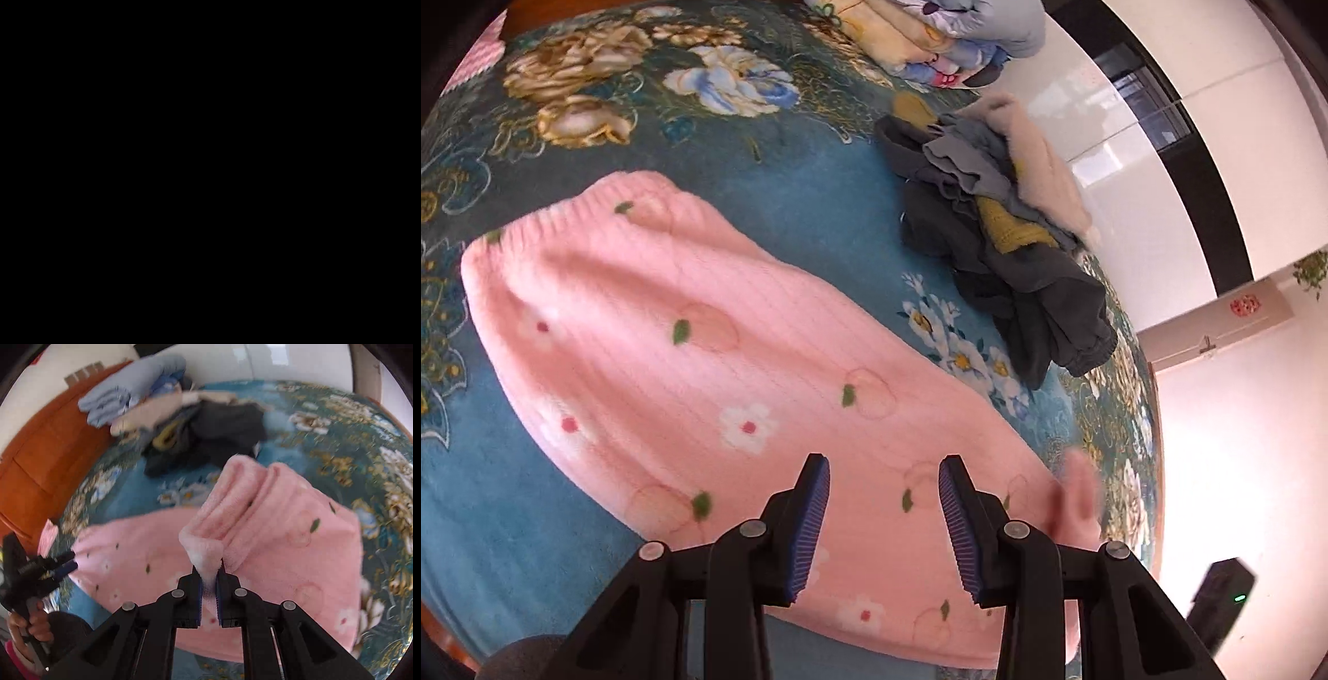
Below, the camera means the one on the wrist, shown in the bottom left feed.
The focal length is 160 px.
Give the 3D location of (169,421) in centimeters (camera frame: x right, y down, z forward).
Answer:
(-9.1, -24.8, 33.1)

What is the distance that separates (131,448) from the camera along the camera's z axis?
674 mm

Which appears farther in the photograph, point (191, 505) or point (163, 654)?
point (191, 505)

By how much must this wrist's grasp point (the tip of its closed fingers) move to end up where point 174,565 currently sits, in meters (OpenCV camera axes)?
(-0.053, 0.037, 0.122)

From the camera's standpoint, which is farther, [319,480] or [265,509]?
[319,480]

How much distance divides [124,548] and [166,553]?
10.3 cm

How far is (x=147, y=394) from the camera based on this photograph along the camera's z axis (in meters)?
0.617

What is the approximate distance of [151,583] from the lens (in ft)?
0.820

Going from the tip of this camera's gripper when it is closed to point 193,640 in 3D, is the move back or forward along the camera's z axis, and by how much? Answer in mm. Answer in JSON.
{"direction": "forward", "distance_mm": 42}

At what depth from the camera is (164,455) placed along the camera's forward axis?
1.262ft

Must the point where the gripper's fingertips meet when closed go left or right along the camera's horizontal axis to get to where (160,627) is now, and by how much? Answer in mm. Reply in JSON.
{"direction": "left", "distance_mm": 19}

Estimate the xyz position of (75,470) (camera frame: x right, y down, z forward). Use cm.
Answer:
(-79.2, -30.8, 68.1)

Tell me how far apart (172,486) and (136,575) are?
241 mm

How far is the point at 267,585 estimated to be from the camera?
128 mm

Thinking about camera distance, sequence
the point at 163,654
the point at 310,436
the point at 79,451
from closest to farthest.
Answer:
the point at 163,654 → the point at 310,436 → the point at 79,451

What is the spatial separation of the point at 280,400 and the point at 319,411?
196 millimetres

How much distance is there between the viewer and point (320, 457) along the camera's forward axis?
288mm

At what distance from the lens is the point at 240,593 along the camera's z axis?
7.2 cm

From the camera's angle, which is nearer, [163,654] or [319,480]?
[163,654]

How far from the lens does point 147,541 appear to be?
0.283 m

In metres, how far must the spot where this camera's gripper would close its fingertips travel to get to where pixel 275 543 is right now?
0.065

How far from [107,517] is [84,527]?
15.5cm

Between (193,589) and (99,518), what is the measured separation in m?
0.519

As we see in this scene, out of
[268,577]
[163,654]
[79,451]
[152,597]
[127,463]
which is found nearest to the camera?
[163,654]

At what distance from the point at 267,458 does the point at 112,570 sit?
441 millimetres

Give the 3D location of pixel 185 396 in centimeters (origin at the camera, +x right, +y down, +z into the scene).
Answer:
(-4.8, -29.8, 29.2)

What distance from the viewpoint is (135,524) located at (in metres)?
0.307
